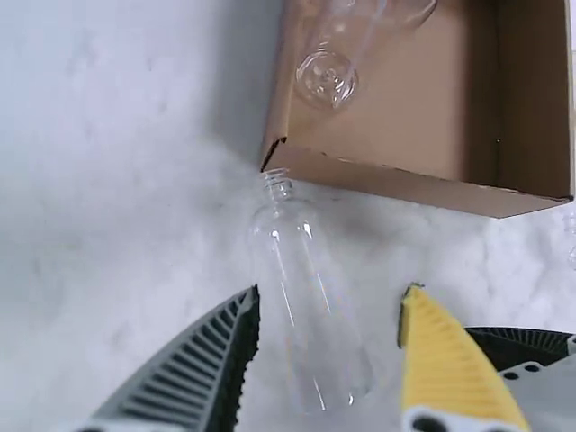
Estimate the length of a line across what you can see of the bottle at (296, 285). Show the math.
Actual size ~ 12.9 cm
Edge pixels: (262, 175), (335, 408)
Size in pixels = sqrt((335 - 262)**2 + (408 - 175)**2) = 244 px
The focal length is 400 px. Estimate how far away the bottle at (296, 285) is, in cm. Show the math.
Depth = focal length * actual size / size in pixels = 400 * 12.9 / 244 = 21.1 cm
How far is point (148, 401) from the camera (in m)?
0.081
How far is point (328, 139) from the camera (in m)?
0.231
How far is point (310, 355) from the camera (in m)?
0.213
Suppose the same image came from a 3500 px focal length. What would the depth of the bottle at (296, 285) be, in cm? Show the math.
Depth = focal length * actual size / size in pixels = 3500 * 12.9 / 244 = 185.0 cm
